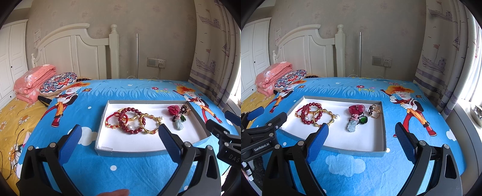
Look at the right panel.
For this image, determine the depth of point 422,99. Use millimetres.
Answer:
about 371 mm
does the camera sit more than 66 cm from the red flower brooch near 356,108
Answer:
no
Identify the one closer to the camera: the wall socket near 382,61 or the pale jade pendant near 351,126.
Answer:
the pale jade pendant
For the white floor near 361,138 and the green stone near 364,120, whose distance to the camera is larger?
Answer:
the green stone
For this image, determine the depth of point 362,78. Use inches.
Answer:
about 20.6 in
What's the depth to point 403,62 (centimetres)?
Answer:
about 71.1 cm
